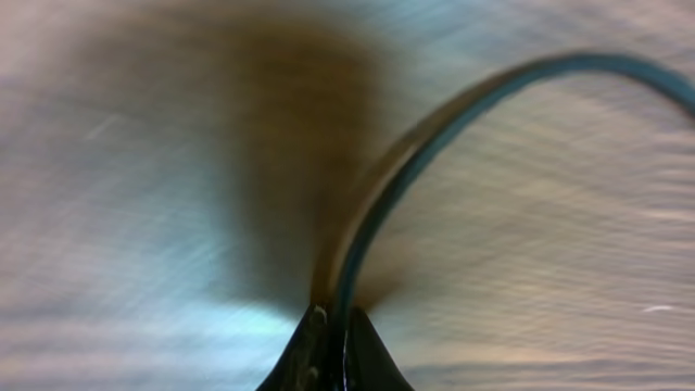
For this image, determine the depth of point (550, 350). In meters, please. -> ~0.110 meters
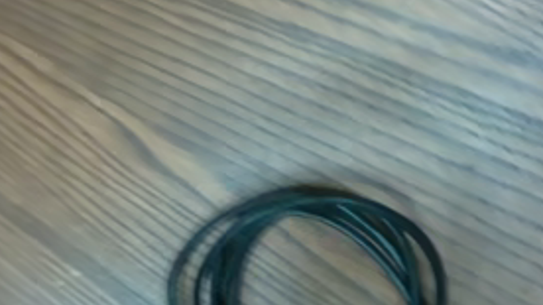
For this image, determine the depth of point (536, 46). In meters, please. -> ~0.289 meters
